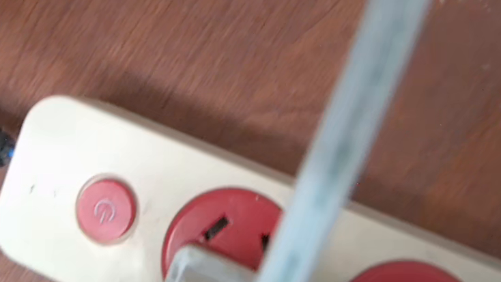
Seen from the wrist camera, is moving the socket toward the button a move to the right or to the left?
left
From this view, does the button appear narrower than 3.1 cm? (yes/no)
yes
